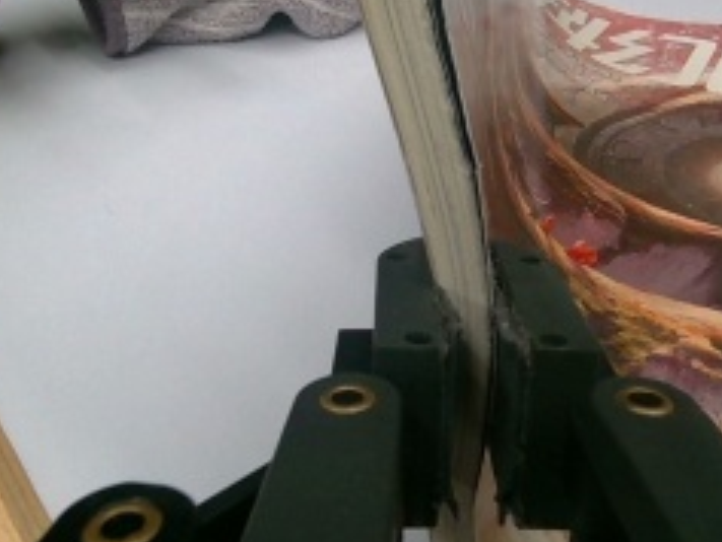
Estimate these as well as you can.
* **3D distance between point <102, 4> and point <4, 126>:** 72 mm.
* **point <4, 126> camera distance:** 282 mm.
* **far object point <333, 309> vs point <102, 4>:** Point <102, 4>.
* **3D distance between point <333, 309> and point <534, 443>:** 113 mm.
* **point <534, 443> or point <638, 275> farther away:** Point <638, 275>.
